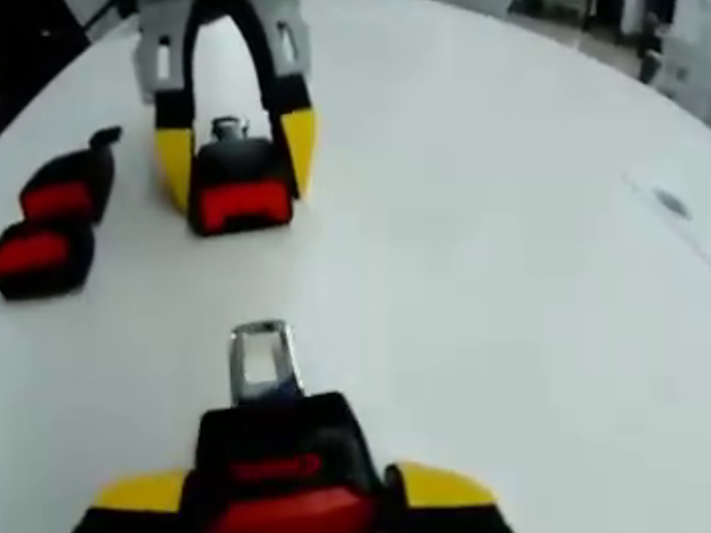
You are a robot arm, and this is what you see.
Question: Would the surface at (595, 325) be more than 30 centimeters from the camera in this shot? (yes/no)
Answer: no

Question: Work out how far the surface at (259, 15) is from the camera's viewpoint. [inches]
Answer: It's roughly 8.0 inches from the lens.

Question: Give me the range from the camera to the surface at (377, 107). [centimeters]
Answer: Estimated at 37.1 centimeters.

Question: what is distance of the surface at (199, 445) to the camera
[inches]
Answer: Somewhere near 4.2 inches.

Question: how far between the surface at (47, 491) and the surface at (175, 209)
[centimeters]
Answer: About 17.1 centimeters, straight-line.

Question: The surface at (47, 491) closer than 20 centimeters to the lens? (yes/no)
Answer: yes

